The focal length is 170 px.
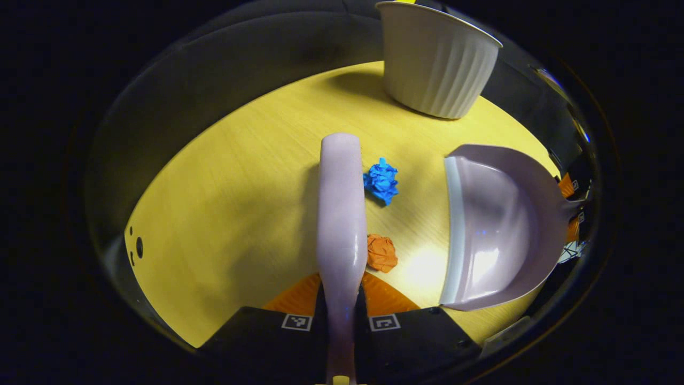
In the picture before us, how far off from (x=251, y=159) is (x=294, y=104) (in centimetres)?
14.3

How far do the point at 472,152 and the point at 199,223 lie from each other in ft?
1.310

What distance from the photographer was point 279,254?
6.31 inches

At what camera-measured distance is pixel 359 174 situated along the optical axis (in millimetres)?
122

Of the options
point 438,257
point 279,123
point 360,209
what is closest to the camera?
point 360,209

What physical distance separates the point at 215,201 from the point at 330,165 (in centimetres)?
17.7

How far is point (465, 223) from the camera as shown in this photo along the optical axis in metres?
0.166

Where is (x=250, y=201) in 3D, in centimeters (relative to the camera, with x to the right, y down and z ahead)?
(-11.1, 0.7, 18.5)

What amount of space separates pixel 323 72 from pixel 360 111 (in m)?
0.204

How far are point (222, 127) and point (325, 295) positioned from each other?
337mm

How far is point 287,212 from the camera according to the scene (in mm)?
181

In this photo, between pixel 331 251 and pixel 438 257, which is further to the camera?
pixel 438 257

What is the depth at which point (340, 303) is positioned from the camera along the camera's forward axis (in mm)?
84

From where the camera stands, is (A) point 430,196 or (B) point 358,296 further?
(A) point 430,196

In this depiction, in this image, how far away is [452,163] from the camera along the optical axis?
20.1 centimetres

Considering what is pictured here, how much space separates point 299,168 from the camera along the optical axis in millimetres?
206

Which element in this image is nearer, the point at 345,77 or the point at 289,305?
the point at 289,305

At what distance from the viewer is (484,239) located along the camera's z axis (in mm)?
153

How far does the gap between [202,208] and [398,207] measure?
0.260 meters

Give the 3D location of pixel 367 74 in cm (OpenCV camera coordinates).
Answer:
(6.3, -33.6, 31.2)

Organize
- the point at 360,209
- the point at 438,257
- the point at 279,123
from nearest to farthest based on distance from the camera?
1. the point at 360,209
2. the point at 438,257
3. the point at 279,123

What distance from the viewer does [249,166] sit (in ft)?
0.684

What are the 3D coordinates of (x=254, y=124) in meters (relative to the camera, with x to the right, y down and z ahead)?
(-0.153, -0.141, 0.244)
